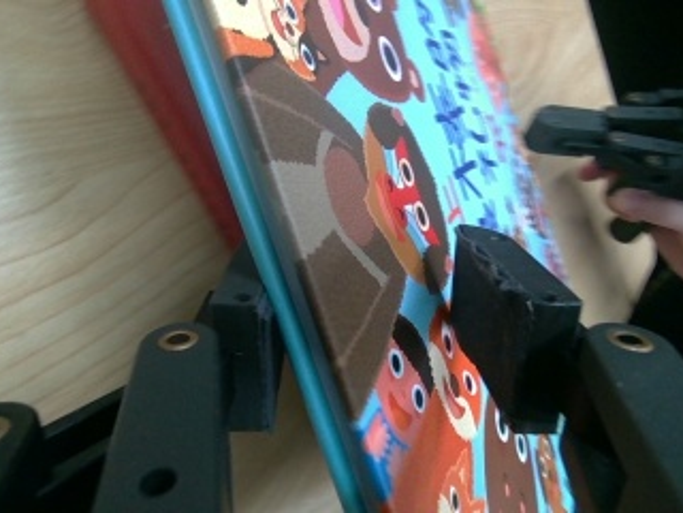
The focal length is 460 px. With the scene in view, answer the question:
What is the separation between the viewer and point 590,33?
0.435 m

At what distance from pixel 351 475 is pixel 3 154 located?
0.377 feet

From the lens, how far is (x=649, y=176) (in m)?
0.263

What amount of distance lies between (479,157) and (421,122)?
0.055m

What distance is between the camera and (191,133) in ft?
0.474

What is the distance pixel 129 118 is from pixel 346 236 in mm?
90

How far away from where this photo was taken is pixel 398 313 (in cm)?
9.6

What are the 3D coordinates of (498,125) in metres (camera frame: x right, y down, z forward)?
(0.083, -0.070, 0.249)

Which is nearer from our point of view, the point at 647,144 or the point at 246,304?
the point at 246,304

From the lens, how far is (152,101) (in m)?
0.141

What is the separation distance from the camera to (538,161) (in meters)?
0.328

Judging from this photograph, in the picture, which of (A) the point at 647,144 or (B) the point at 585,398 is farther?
(A) the point at 647,144

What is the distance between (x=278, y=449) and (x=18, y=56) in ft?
0.468

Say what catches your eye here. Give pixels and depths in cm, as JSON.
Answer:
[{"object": "book", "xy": [342, 172], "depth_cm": 9.4}]

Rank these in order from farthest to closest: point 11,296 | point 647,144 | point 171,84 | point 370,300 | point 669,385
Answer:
point 647,144
point 171,84
point 11,296
point 370,300
point 669,385

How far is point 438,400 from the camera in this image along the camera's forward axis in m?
0.101

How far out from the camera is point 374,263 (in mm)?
95

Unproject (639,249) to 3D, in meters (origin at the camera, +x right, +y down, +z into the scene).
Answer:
(0.286, -0.007, 0.453)
